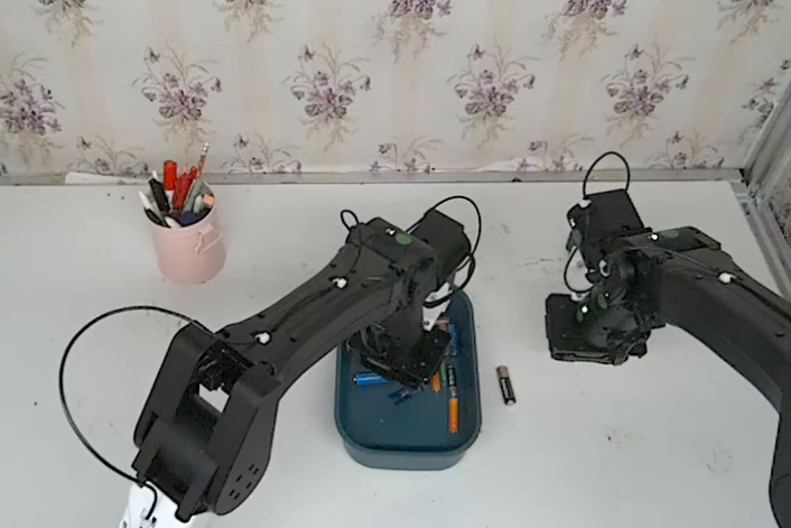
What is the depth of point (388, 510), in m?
0.916
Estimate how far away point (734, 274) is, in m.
0.635
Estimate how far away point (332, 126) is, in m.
1.210
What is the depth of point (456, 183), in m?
1.254
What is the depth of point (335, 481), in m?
0.929
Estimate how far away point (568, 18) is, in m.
1.085
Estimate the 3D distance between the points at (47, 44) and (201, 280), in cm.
37.4
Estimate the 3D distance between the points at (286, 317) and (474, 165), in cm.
68.7
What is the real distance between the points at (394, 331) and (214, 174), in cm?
53.9
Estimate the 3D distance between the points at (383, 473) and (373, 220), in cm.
32.6
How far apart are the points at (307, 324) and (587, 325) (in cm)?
32.9
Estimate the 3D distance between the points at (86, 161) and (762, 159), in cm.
102.3
